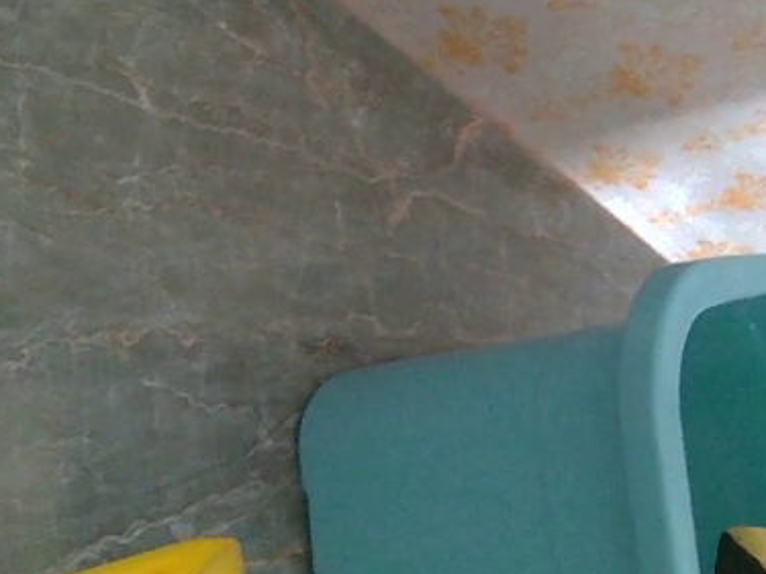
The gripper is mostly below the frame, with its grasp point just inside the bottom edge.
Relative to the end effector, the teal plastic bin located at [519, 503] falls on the right.
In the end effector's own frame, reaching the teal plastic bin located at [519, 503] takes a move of 1.1 cm right, 9.7 cm down and 12.1 cm forward.
